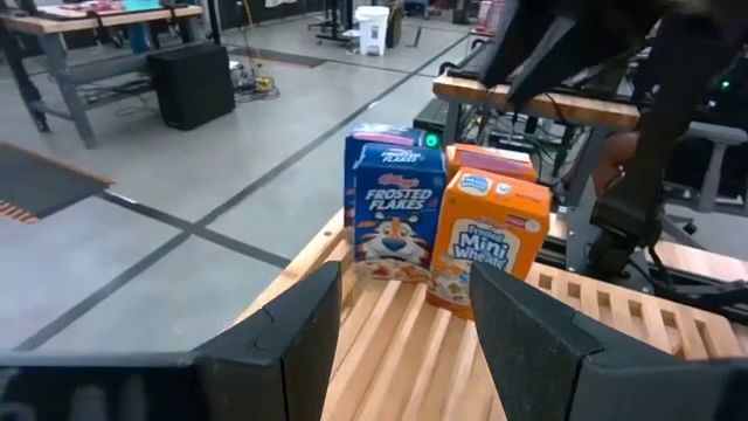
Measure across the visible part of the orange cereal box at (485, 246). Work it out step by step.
Physical span ≈ 7.2 cm
Edges: (437, 235), (533, 258)
Span in pixels = √((533 - 437)² + (258 - 235)²) = 99 px
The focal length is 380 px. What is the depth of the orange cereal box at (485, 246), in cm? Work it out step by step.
Depth = focal length · physical span / span in pixels = 380 · 7.2 / 99 = 27.6 cm
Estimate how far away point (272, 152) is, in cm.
288.5
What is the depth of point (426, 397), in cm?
27.3
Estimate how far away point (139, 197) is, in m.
2.281
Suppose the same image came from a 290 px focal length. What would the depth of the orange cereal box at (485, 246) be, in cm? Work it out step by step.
Depth = focal length · physical span / span in pixels = 290 · 7.2 / 99 = 21.1 cm
